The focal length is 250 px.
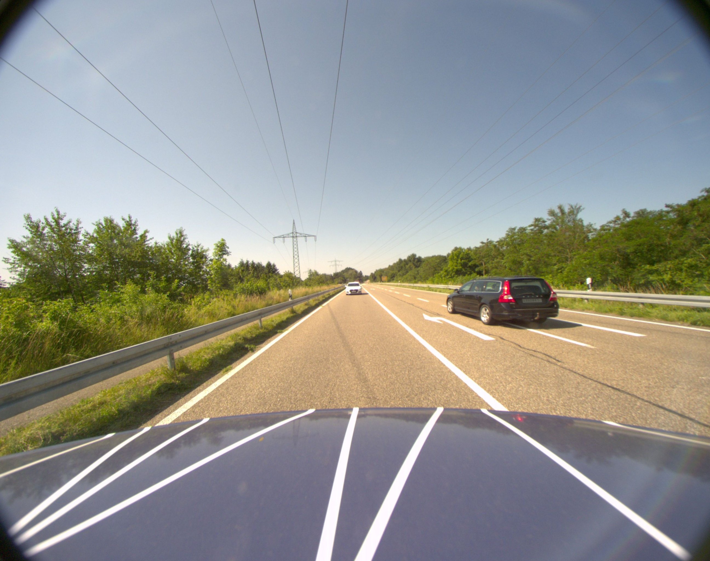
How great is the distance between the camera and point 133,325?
786 cm

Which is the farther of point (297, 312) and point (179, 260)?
point (179, 260)

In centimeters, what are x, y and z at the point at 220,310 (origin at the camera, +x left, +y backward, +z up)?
(703, -1290, -139)

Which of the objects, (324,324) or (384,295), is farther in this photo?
(384,295)

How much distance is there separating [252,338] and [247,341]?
0.53m

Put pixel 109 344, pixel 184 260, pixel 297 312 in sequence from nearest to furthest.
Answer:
1. pixel 109 344
2. pixel 297 312
3. pixel 184 260

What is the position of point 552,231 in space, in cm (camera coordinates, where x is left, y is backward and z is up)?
(-2161, -2749, 573)

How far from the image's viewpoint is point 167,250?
22.5m

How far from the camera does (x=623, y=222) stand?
19880 millimetres

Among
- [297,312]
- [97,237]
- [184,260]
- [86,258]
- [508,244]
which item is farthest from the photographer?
[508,244]

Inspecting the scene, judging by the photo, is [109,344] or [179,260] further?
[179,260]

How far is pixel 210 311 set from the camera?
1152cm

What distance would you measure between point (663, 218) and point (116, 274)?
1549 inches

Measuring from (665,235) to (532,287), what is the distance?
18991 millimetres

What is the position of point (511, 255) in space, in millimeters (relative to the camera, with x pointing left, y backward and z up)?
(-17838, -28675, 3188)

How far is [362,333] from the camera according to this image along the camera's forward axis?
26.0ft

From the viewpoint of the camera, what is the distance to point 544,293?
19.1ft

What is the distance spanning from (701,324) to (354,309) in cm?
1238

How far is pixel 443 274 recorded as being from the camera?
3990 cm

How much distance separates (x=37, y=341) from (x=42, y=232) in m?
17.3

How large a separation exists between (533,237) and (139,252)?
3775 centimetres

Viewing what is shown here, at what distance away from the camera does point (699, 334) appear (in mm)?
6264

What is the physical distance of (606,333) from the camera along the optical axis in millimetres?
6722
